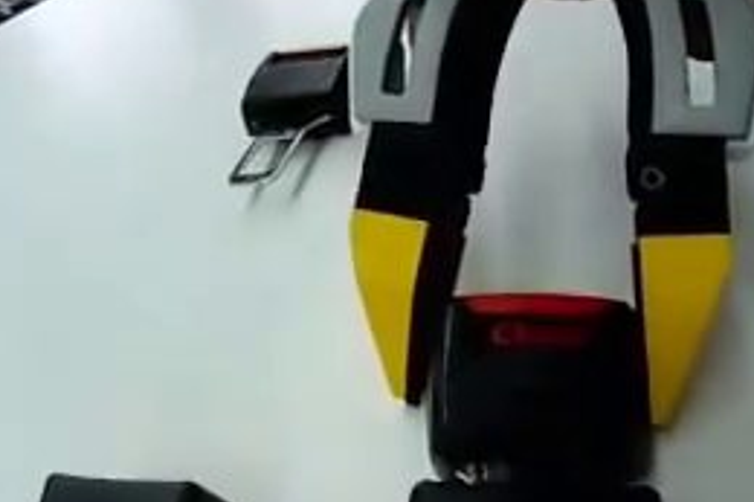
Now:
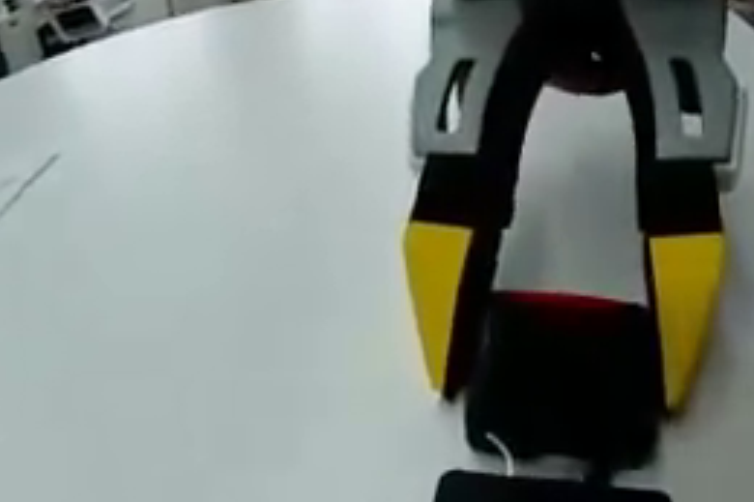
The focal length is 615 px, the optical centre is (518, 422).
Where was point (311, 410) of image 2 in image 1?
[47, 388]
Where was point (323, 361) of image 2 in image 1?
[63, 340]
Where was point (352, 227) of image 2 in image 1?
[117, 200]
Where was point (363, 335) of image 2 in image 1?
[95, 310]
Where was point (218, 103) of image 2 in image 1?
[64, 82]
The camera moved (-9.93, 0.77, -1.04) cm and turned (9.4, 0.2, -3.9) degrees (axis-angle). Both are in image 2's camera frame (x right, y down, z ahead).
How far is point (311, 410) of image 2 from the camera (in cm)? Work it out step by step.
Same point in image 1: (47, 388)
Lens distortion: too large to triangulate
Estimated depth ≈ 17.4 cm
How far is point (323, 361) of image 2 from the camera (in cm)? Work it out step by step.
Same point in image 1: (63, 340)
Lens distortion: too large to triangulate
Estimated depth ≈ 18.7 cm
